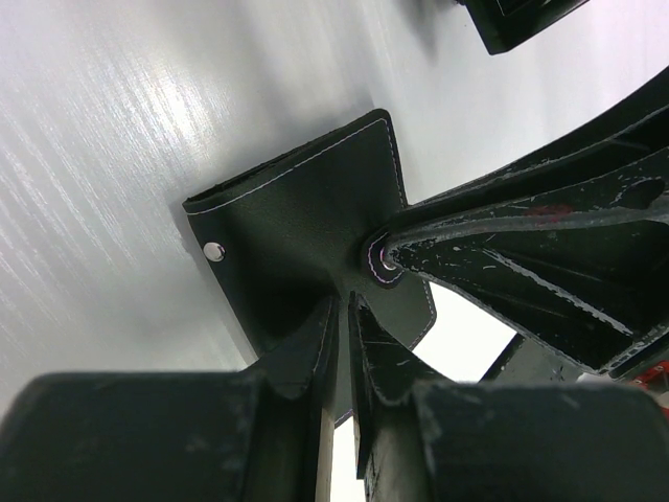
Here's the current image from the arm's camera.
From this vantage point, how far off is the surface at column 189, row 220?
4.7 inches.
depth of the surface at column 76, row 290
4.3 inches.
Does the camera see the surface at column 493, row 98 at a greater distance than the surface at column 261, row 21? Yes or no?
Yes.
Tell me how far into the scene the surface at column 102, row 340 sits, measured from the camera.
4.5 inches.
